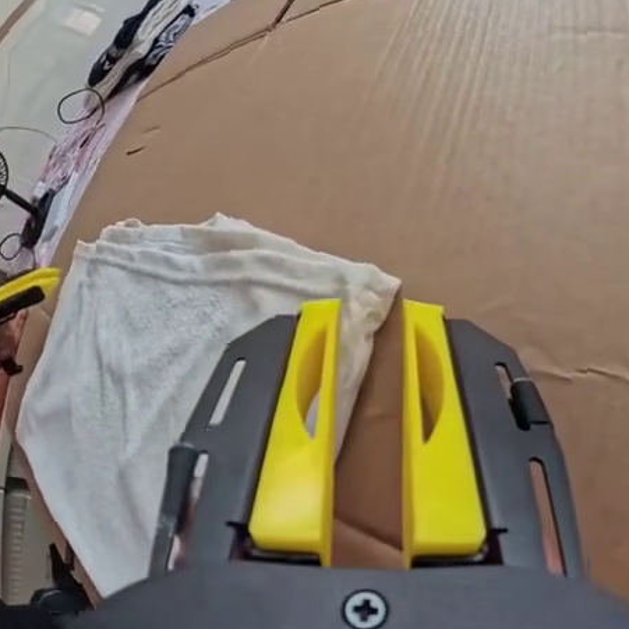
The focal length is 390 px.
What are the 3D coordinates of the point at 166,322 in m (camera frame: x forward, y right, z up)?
(0.447, -0.173, -0.009)

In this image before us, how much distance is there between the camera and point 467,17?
1.142 ft

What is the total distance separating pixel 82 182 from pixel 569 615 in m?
1.408

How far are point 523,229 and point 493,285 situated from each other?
0.046 metres

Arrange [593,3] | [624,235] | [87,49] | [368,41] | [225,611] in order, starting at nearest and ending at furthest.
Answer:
[225,611] → [624,235] → [593,3] → [368,41] → [87,49]

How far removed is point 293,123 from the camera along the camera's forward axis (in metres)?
0.457

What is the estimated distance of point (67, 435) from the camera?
0.548 metres

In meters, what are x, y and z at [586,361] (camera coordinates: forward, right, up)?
(0.192, 0.157, -0.028)

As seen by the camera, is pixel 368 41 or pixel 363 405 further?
pixel 368 41

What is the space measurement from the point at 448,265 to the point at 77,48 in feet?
7.164

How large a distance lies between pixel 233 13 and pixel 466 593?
1203 millimetres

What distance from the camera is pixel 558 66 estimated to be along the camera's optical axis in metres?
0.261

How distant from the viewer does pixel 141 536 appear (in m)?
0.367

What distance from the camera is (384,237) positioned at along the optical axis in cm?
31.3

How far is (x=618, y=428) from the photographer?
0.556ft

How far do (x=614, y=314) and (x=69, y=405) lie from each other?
70.1 centimetres

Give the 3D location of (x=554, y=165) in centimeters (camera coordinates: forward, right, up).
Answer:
(24.0, 17.2, 11.0)

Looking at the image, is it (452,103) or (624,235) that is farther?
(452,103)

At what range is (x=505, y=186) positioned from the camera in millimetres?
260

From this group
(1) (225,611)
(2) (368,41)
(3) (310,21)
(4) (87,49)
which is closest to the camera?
(1) (225,611)

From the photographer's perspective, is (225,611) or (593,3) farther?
(593,3)

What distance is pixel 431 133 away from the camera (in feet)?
1.051

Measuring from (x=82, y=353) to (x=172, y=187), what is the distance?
11.89 inches
